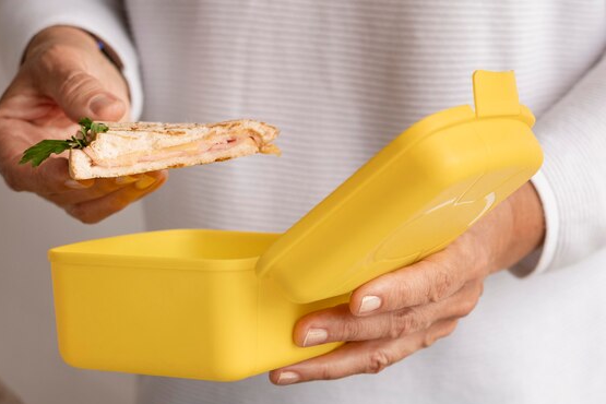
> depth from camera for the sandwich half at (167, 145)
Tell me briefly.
It's 32.5in away.
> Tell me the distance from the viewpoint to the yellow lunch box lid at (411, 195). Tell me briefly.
Around 28.4in.
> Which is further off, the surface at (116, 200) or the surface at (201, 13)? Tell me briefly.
Looks like the surface at (201, 13).
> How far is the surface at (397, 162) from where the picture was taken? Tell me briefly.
Somewhere near 28.2in.
